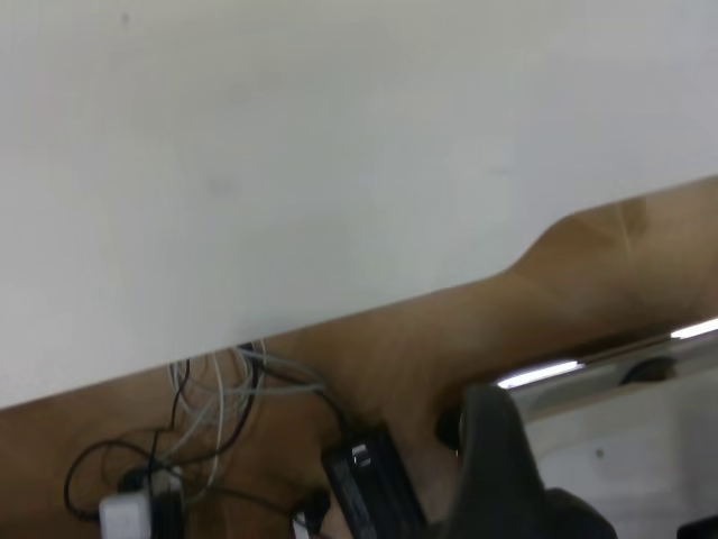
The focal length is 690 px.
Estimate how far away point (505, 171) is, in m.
0.434
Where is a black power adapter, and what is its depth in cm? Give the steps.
Location: (370, 486)
Edge pixels: (340, 506), (408, 477)
Size in the image = √((408 - 340)² + (506 - 477)²) = 74 px
Real size ≈ 11.8 cm
Depth = focal length · real size / size in the image = 690 · 11.8 / 74 = 110.0 cm
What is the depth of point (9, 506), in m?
1.111
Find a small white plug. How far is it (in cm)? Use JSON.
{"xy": [127, 515], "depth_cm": 102.5}
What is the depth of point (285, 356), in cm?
113.4
